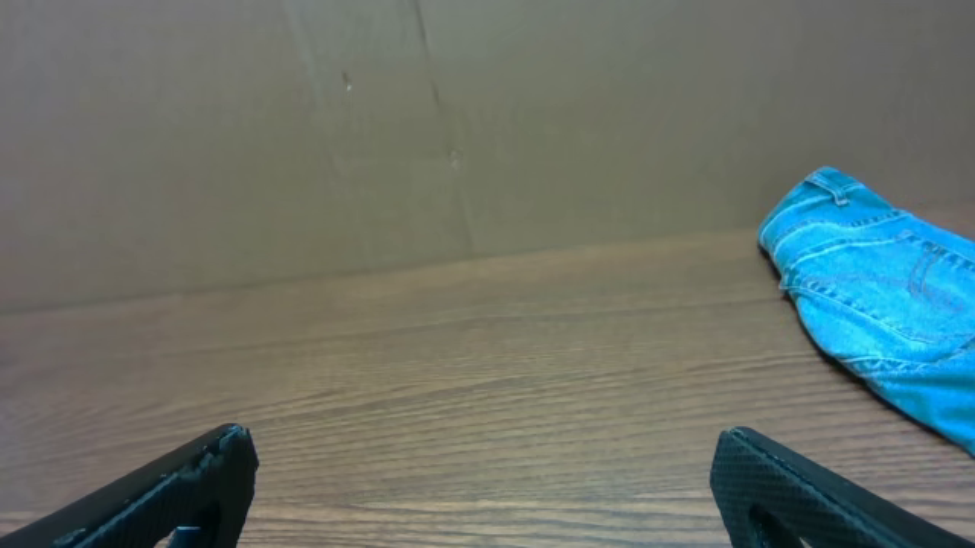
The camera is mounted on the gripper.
how far left or right do the fingers have to go to be in line with the jeans at (x=875, y=268)
A. 13 inches right
B. 13 inches left

A

how far in front of the tool tip is the jeans at (x=875, y=268), along the approach
A. 17 inches
B. 25 inches
C. 37 inches
D. 12 inches

D

